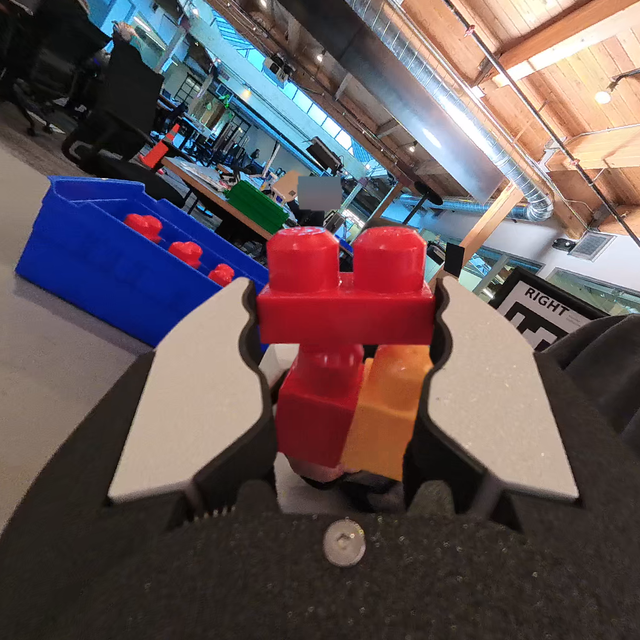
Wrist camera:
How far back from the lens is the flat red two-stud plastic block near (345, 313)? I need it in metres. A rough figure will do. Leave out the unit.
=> 0.12
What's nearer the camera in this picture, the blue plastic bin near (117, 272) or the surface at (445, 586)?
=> surface at (445, 586)
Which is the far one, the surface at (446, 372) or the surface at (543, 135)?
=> surface at (543, 135)
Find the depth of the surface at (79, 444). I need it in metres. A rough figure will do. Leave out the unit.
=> 0.07
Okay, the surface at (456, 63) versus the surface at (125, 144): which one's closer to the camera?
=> surface at (125, 144)
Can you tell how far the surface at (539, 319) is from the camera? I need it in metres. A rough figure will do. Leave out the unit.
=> 0.70
